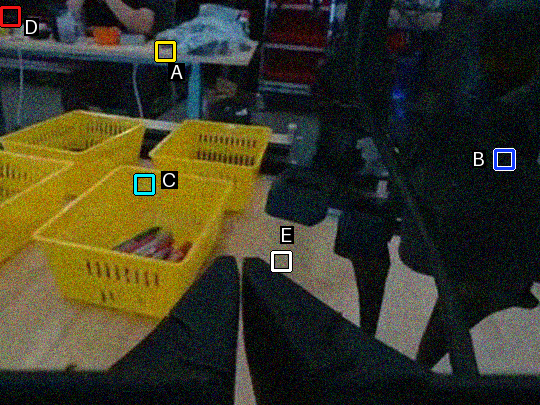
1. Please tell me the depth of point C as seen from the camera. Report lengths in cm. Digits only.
43.1
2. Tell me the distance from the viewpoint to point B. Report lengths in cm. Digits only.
20.1
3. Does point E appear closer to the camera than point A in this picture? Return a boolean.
True
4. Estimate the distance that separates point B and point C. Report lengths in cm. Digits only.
31.1
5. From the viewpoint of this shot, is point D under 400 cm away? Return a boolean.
True
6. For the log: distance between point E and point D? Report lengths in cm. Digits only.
276.2
